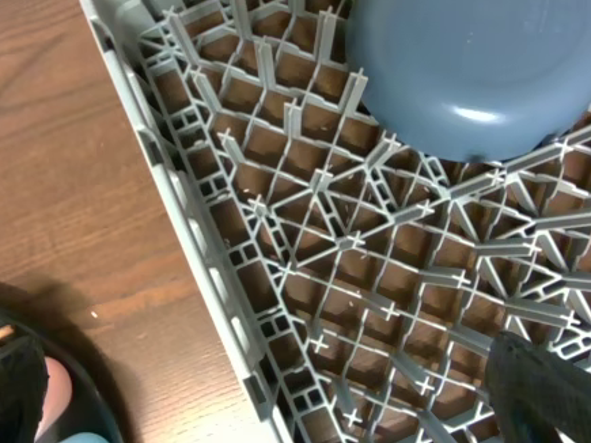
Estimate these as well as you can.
Q: Distance of the dark-blue bowl at (484, 49) relative to pixel (534, 223)? I need it in inches. A rough figure will do. Say it as you would aloud.
A: six inches
Q: Figure out whether the dark-blue bowl at (484, 49) or pixel (534, 223) is nearer the camera.
A: the dark-blue bowl at (484, 49)
Q: Given pixel (425, 345) and pixel (530, 74), return the one closer to the camera.
A: pixel (530, 74)
